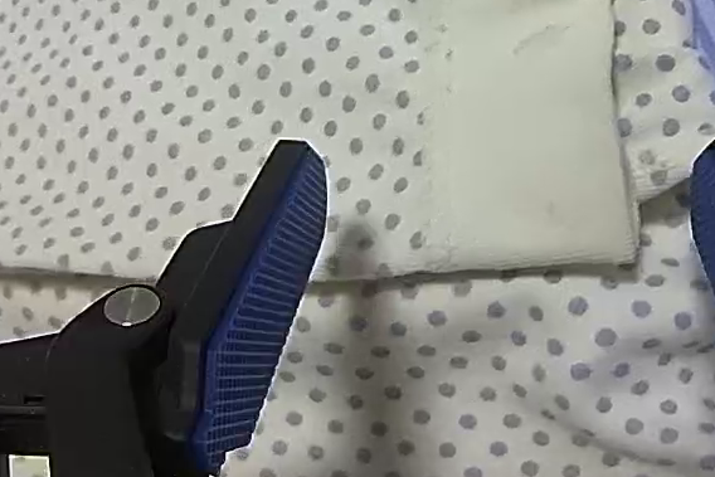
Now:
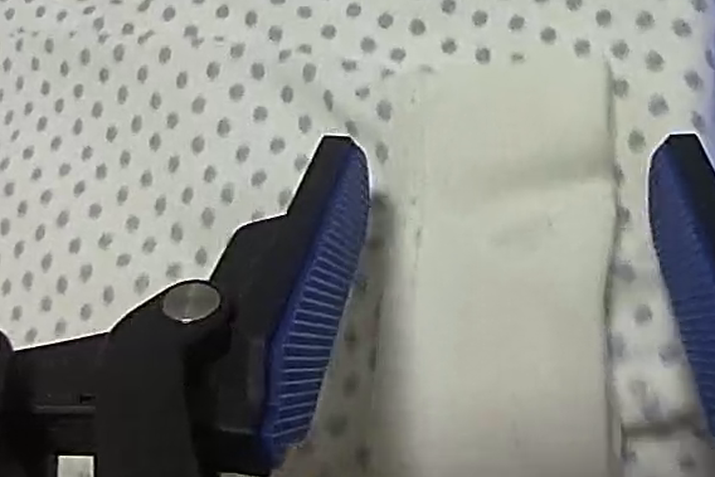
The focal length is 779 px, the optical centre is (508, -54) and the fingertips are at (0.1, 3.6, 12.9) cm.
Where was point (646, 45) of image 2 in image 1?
out of view
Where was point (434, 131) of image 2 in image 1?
out of view
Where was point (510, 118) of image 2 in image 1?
out of view
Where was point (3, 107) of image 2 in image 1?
[60, 19]
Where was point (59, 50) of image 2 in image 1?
out of view
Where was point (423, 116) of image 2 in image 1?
out of view
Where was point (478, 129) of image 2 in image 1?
out of view
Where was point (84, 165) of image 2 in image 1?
[143, 51]
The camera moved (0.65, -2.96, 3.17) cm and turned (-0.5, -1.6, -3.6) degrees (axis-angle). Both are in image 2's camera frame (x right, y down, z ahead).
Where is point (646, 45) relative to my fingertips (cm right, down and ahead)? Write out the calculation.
Same point in image 1: out of view, so can't triangulate
Estimated depth ≈ 14.9 cm
Right of the camera = (x − centre x) × depth / focal length = (646 − 508) × 14.9 / 779 = 2.6 cm
Down from the camera = (y − centre y) × depth / focal length = (45 − (-54)) × 14.9 / 779 = 1.9 cm
Offset = (right, down, depth) − fingertips = (2.6, 1.9, 14.9) − (0.1, 3.6, 12.9) = (2.5, -1.7, 2.0) cm
Between the fingers? no
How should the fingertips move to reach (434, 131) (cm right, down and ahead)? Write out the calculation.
Same point in image 1: out of view, so can't triangulate
Estimated depth ≈ 13.6 cm
Right of the camera = (x − centre x) × depth / focal length = (434 − 508) × 13.6 / 779 = -1.3 cm
Down from the camera = (y − centre y) × depth / focal length = (131 − (-54)) × 13.6 / 779 = 3.2 cm
Offset = (right, down, depth) − fingertips = (-1.3, 3.2, 13.6) − (0.1, 3.6, 12.9) = (-1.4, -0.4, 0.7) cm
Between the fingers? maybe
